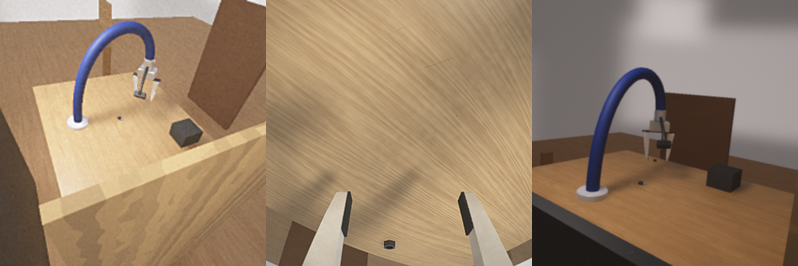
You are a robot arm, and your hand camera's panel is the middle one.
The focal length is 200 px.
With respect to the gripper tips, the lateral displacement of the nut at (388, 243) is 1.3cm left.
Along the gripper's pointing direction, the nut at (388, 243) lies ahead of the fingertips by 4.4cm.
